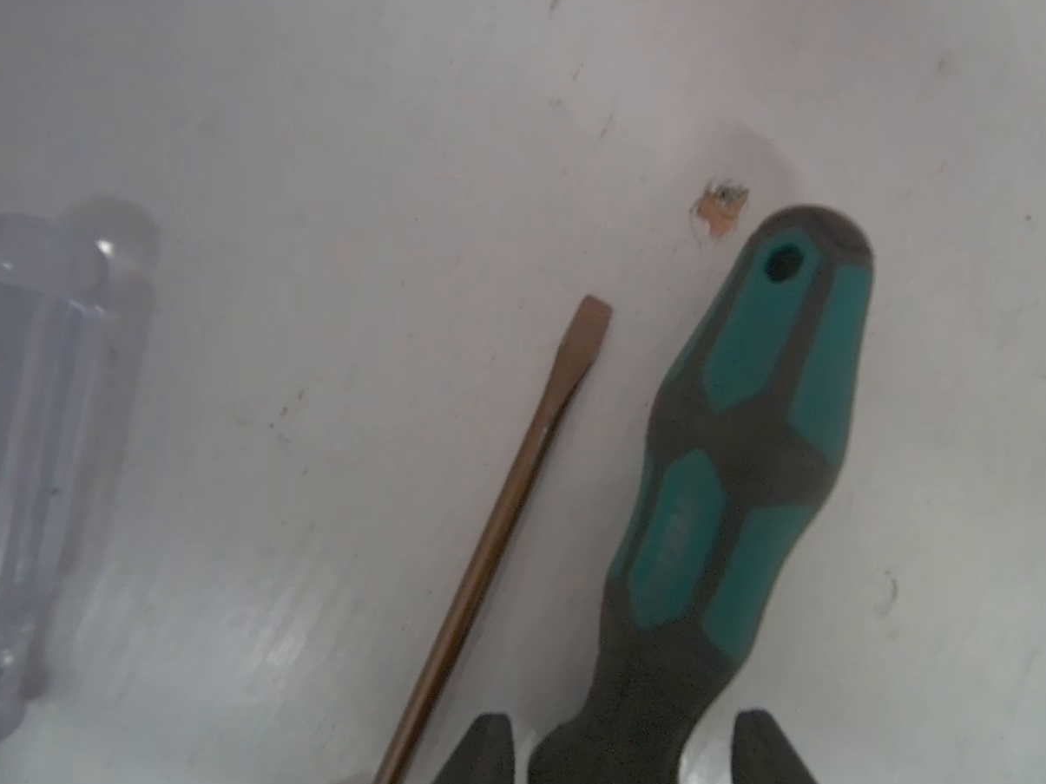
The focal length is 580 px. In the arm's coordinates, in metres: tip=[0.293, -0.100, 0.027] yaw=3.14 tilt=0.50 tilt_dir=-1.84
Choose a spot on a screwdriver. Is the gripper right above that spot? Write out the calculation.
Screwdriver: at (750, 415)
Spot straight below the gripper: (583, 713)
Error right in the picture ≈ 0.023 m
Error up in the picture ≈ 0.046 m
Picture right, in the arm's axes = (cos(yaw), sin(yaw)) = (cos(3.14), sin(3.14)) = (-1.000, 0.002)
Picture up, in the arm's axes = (-sin(yaw), cos(yaw)) = (-0.002, -1.000)
Move = error right × picture right + error up × picture up = 0.023 × (-1.000, 0.002) + 0.046 × (-0.002, -1.000) = (-0.023, -0.046) m
Target = tip + move = (0.293, -0.100) + (-0.023, -0.046) = (0.270, -0.146) m
Distance to move = √((-0.023)² + (-0.046)²) = 0.051 m
Lined up (within 0.02 m)? 0.051 ≥ 0.02, so no
